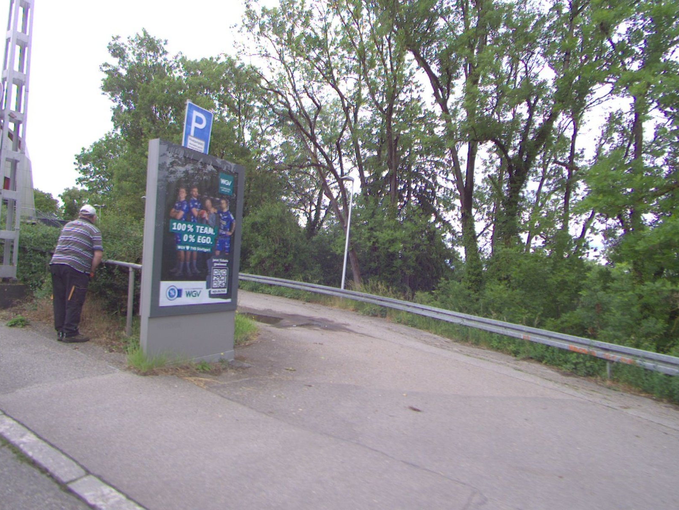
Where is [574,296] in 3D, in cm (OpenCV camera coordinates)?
(631, 108, 1131)

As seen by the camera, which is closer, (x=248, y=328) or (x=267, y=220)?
(x=248, y=328)

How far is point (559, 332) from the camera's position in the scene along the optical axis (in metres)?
11.0

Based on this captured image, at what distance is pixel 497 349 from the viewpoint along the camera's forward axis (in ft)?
35.3

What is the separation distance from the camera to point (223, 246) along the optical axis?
213 inches

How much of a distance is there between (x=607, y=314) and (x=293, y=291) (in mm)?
12653

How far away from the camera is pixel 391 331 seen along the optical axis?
11688mm

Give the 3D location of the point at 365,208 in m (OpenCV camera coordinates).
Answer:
(1.53, -2.61, 24.74)

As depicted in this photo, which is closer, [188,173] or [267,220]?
[188,173]

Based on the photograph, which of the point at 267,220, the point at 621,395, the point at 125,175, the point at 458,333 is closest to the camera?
the point at 621,395

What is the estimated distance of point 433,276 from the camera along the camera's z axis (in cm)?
4166

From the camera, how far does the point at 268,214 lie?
22631mm

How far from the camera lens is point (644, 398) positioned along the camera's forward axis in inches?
275

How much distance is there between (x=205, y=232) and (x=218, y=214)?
1.02 ft

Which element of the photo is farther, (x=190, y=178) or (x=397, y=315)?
(x=397, y=315)

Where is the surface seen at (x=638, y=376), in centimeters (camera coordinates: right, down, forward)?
(536, 209, 749)

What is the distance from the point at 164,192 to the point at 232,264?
4.36 ft

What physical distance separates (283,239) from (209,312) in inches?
681

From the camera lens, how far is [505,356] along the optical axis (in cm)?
998

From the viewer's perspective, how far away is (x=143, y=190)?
37.2m

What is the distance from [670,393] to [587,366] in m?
1.72

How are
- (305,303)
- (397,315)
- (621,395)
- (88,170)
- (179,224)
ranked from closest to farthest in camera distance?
(179,224)
(621,395)
(397,315)
(305,303)
(88,170)

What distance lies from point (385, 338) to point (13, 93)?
27.7 feet
